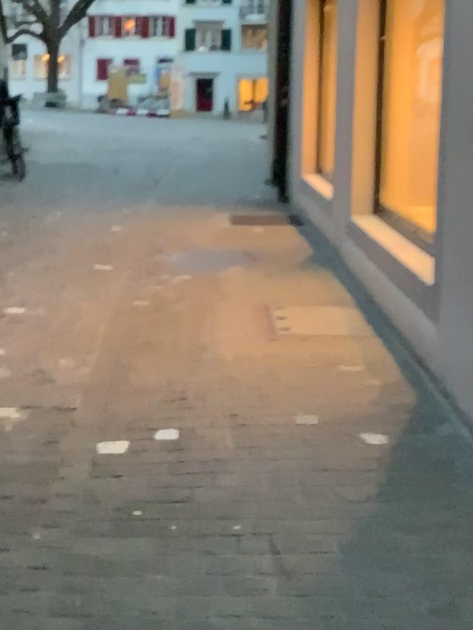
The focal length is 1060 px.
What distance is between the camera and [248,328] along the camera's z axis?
16.4 feet

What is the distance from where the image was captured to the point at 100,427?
3711mm

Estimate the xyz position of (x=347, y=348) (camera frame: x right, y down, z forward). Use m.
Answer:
(0.48, 0.14, 4.68)

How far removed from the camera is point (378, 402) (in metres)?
3.95

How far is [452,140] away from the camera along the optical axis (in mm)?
3376

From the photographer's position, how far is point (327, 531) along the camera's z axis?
2.92 metres

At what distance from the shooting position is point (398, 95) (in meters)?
4.30

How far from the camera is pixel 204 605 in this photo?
2531 mm

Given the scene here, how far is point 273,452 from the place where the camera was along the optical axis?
11.4 feet

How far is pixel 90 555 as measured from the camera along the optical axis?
2772 millimetres
